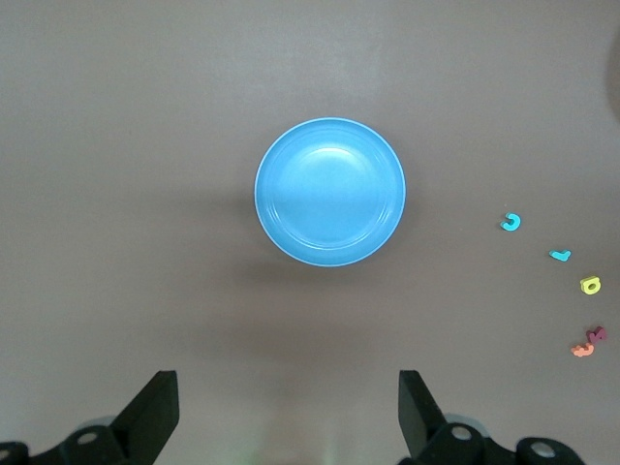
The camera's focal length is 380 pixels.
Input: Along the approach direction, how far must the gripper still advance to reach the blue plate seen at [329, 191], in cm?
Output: 35.5 centimetres.
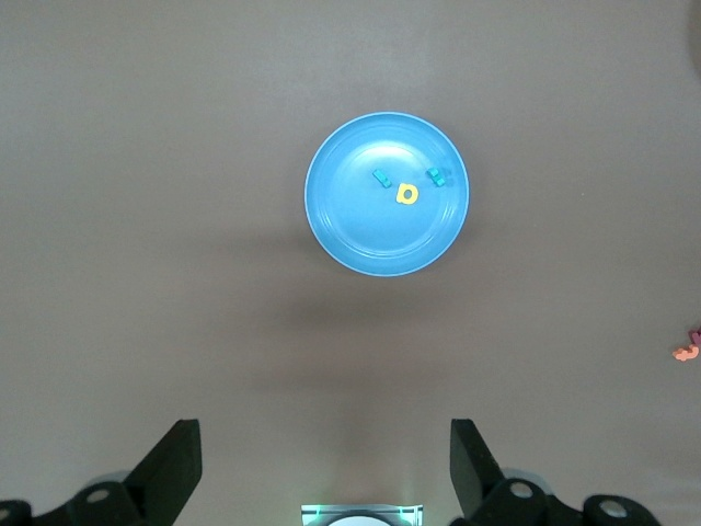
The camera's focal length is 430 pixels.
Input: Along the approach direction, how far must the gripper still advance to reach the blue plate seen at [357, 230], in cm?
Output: 38.5 centimetres.
